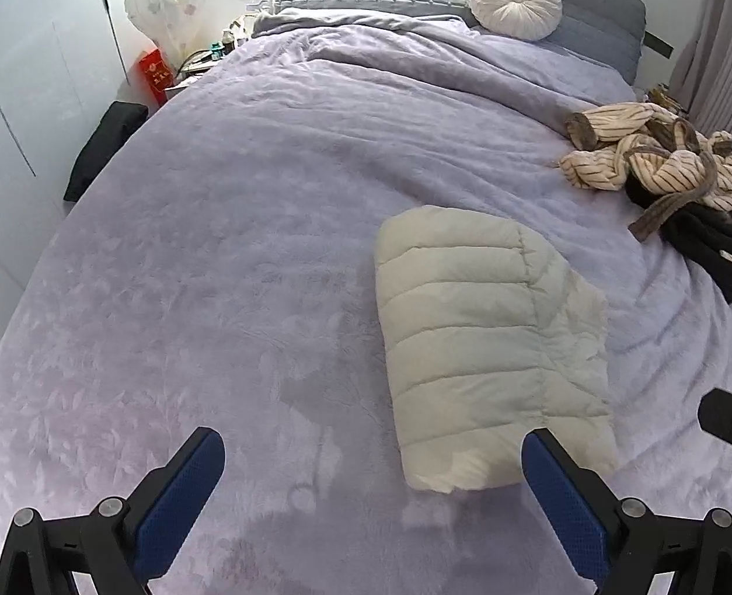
Which object lies further away from the lens, the bed @ x=194, y=278 or the point at x=417, y=55? Answer in JSON.
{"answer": "point at x=417, y=55"}
I want to know how far the point at x=527, y=521 is from the camera. In cm, please. Answer in JSON.
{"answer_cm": 26.7}
Check whether the distance from the camera to the point at x=505, y=189 is below 39 cm. Answer in JSON.
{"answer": false}
Depth of the point at x=375, y=268 from the viewer? In cm, please. Answer in JSON.
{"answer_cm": 45.8}
